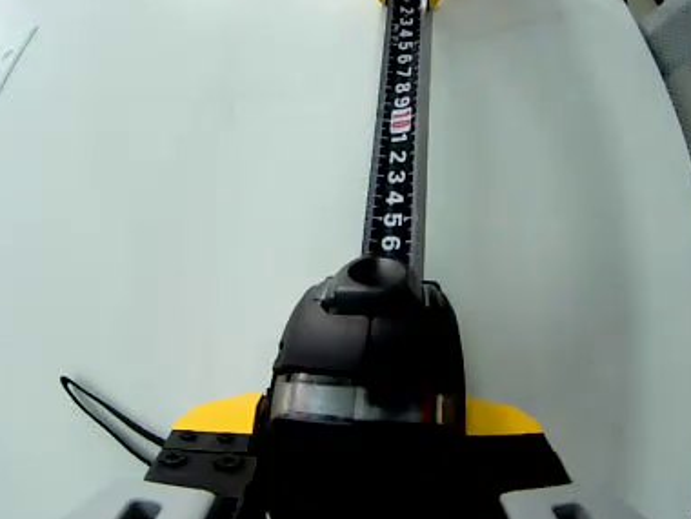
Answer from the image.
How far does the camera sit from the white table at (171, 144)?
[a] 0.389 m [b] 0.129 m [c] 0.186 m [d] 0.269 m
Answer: [c]
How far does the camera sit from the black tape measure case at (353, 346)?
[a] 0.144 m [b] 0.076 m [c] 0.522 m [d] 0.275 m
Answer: [b]
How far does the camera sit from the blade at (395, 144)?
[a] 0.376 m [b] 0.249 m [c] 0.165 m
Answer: [c]
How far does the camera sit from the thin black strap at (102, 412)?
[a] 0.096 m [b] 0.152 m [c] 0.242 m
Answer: [b]
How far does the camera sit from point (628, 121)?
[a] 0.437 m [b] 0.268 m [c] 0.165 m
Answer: [c]
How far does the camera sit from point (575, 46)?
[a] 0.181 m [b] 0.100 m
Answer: [a]
